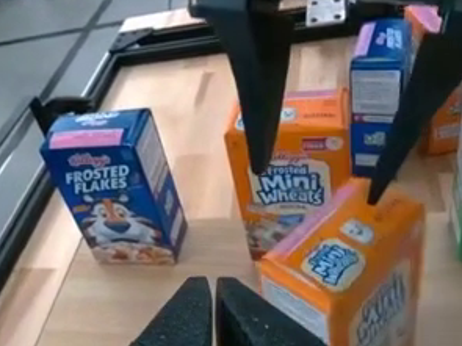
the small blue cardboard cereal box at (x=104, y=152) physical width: 7.9 centimetres
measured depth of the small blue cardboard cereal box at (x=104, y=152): 33.4 centimetres
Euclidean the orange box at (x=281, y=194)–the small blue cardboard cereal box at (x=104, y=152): 11.8 centimetres
